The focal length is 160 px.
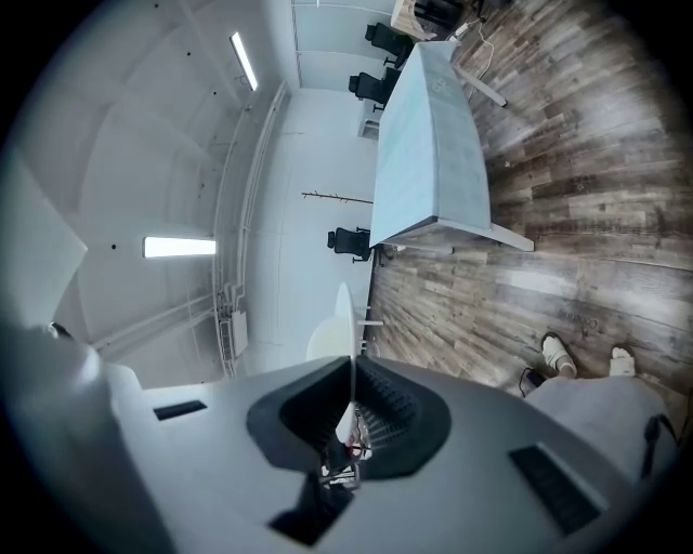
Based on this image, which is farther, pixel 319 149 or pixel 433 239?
pixel 319 149

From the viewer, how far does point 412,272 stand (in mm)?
2006

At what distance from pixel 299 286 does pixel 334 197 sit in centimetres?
190.1

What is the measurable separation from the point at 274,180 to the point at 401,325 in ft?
11.954

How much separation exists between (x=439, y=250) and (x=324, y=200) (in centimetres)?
264.9

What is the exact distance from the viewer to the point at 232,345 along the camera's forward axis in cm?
262.9

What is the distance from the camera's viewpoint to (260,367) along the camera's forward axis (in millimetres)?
3489

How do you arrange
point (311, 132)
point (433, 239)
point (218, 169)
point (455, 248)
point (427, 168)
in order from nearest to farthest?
point (427, 168)
point (455, 248)
point (433, 239)
point (218, 169)
point (311, 132)

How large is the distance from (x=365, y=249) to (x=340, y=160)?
81.58 inches

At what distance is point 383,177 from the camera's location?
970mm

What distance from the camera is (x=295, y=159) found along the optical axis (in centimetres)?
297.1

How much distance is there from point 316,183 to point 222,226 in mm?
2040

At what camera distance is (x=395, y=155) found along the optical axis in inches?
30.49

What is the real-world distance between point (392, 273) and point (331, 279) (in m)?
1.342

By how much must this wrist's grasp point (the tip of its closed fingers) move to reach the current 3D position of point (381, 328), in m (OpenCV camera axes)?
(0.542, 0.898, 2.750)

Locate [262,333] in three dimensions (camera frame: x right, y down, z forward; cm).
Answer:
(-205.4, 133.6, 338.3)

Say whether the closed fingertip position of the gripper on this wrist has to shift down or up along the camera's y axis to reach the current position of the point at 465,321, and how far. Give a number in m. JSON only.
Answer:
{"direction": "down", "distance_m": 0.301}

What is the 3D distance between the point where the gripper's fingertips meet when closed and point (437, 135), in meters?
0.706

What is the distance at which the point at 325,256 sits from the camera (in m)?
3.318

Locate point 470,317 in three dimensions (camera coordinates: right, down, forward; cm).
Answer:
(87.6, 31.0, 104.1)

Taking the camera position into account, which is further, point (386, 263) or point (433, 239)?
point (386, 263)

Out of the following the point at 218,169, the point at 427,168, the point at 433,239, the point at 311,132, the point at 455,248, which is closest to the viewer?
the point at 427,168

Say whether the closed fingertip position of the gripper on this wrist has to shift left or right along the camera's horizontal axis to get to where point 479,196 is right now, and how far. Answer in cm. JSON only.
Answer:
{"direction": "right", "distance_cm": 47.0}

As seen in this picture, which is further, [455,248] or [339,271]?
[339,271]

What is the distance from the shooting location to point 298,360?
3587 mm

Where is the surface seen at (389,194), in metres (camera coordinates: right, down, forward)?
(0.211, -0.462, 0.860)

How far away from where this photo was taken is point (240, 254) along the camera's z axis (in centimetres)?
262.7
